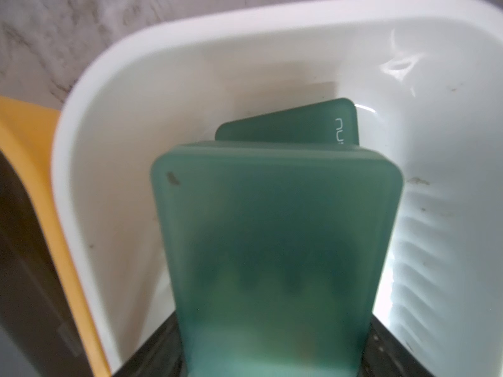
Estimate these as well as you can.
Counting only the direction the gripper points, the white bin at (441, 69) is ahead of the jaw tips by 1.5 centimeters.
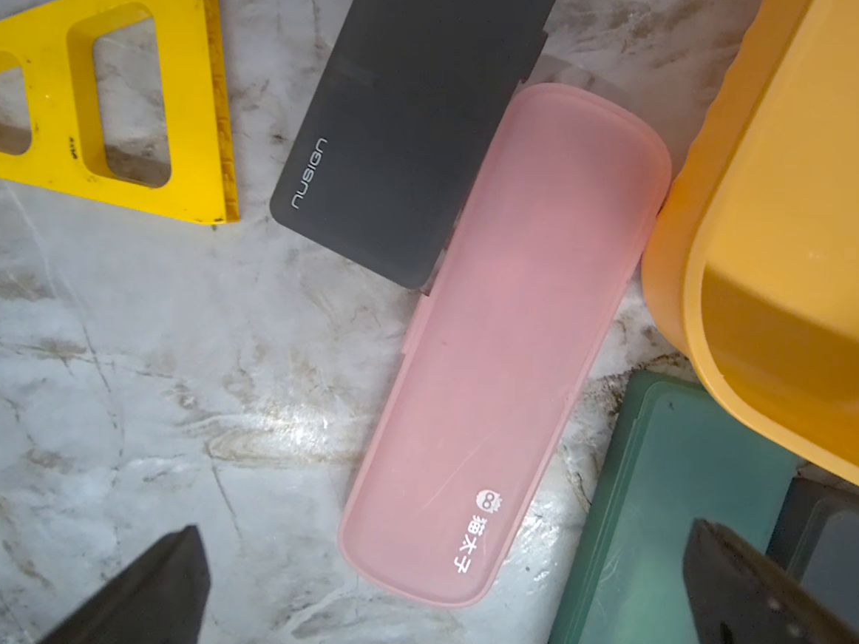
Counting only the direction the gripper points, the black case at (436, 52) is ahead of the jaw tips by 13.9 centimeters.
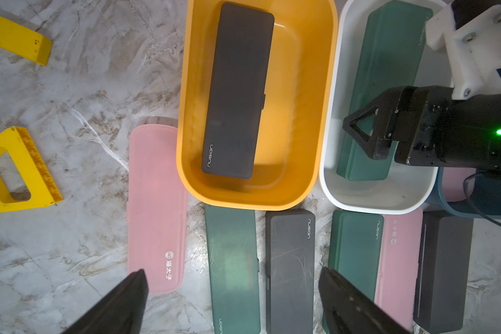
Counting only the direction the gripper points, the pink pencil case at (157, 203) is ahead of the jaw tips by 14.5 centimeters.
